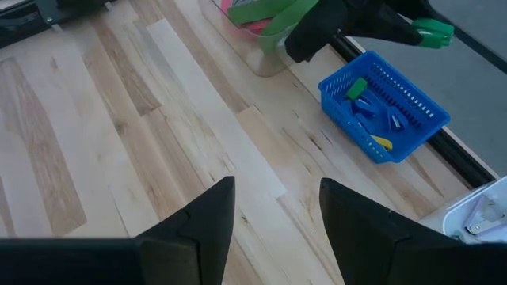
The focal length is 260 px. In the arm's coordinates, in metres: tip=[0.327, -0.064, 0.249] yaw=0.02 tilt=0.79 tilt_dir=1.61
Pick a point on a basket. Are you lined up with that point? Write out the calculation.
Basket: at (384, 115)
Where the gripper would land if it went straight down: (266, 238)
Error right in the picture ≈ 0.191 m
Error up in the picture ≈ 0.182 m
Picture right, in the arm's axes = (cos(yaw), sin(yaw)) = (cos(0.02), sin(0.02)) = (1.000, 0.020)
Picture up, in the arm's axes = (-sin(yaw), cos(yaw)) = (-0.020, 1.000)
Move = error right × picture right + error up × picture up = 0.191 × (1.000, 0.020) + 0.182 × (-0.020, 1.000) = (0.187, 0.186) m
Goal = tip + move = (0.327, -0.064) + (0.187, 0.186) = (0.514, 0.122) m
Distance to move = √(0.187² + 0.186²) = 0.264 m
Lined up (within 0.02 m)? 0.264 ≥ 0.02, so no
